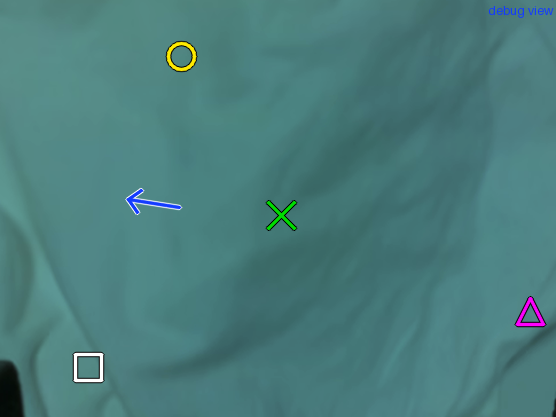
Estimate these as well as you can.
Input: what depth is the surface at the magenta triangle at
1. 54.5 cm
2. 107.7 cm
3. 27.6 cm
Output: 3. 27.6 cm
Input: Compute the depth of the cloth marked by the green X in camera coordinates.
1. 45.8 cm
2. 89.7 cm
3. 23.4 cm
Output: 3. 23.4 cm
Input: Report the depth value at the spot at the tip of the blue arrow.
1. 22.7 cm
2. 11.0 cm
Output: 1. 22.7 cm
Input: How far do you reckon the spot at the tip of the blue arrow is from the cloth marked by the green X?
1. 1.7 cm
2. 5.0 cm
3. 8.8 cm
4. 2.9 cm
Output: 2. 5.0 cm
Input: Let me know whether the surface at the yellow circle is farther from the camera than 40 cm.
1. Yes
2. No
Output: 2. No
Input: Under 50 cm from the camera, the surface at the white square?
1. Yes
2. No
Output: 1. Yes
